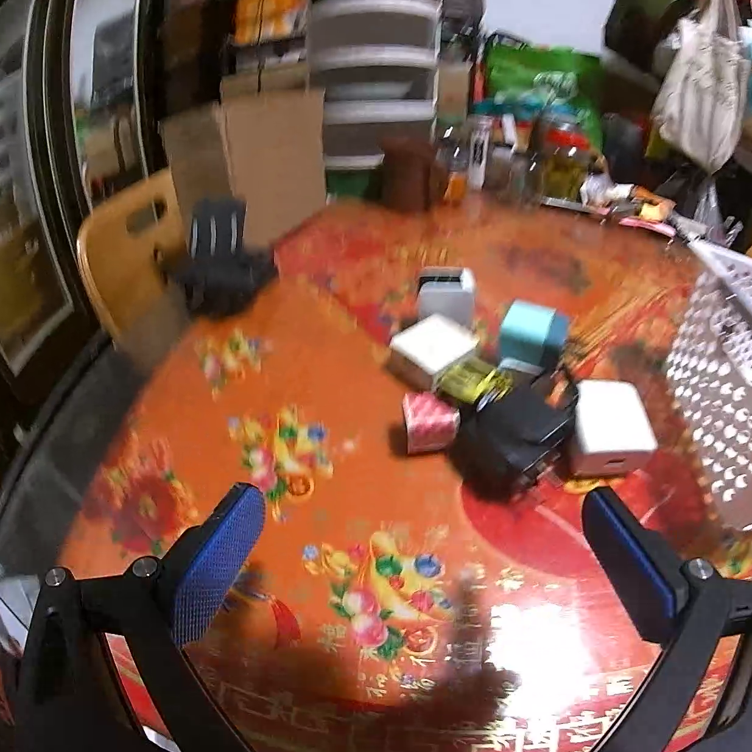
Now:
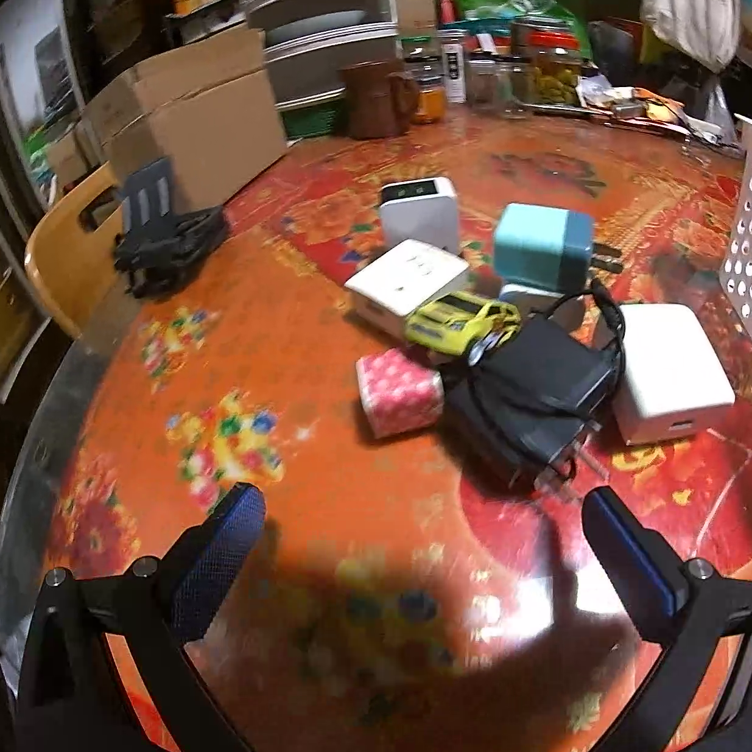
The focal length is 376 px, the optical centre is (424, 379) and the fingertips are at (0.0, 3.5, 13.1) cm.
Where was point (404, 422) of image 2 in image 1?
[429, 443]
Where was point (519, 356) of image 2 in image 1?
[510, 406]
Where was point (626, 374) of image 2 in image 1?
[576, 425]
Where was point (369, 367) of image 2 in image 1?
[412, 401]
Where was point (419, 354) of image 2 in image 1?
[445, 398]
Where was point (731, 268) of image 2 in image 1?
[672, 359]
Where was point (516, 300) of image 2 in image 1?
[511, 371]
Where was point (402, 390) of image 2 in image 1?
[433, 419]
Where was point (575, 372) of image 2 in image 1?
[545, 420]
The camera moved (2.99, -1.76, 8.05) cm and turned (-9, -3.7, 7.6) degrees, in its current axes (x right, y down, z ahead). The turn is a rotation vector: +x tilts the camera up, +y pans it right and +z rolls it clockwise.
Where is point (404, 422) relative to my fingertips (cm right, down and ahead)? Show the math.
Match in image 1: (429, 443)
Lens distortion: small
Corrected for the turn = (429, 443) rotated by (9, 3.7, -7.6) degrees = (458, 381)
Disparity in x = 458 - 404 = 54 px
Pixels from centre = 458 - 424 = 34 px
Depth = (focal length * move right - pixels from centre * move ahead) / disparity = (376 * 2.99 - 34 * 8.05) / 54 = (1124.24 - 273.7) / 54 = 850.54 / 54 = 15.8 cm
Right of the camera = (x - centre x) * depth / focal length = (404 - 424) * 15.8 / 376 = -0.8 cm
Down from the camera = (y - centre y) * depth / focal length = (422 - 379) * 15.8 / 376 = 1.8 cm
From the fingertips = (right, down, depth) - fingertips = (-0.8, 1.8, 15.8) - (0.0, 3.5, 13.1) = (-0.8, -1.7, 2.7) cm
Would the fingertips close on that exact spot? no
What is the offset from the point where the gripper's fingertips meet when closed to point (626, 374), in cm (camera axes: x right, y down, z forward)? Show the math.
Match in image 1: (576, 425)
Lens distortion: too large to triangulate
Depth by eye: about 14.5 cm
Right of the camera: about 8.7 cm
Down from the camera: about -0.2 cm
From the fingertips = (right, down, depth) - fingertips = (8.7, -0.2, 14.5) - (0.0, 3.5, 13.1) = (8.7, -3.7, 1.4) cm
Would the fingertips close on that exact spot? no
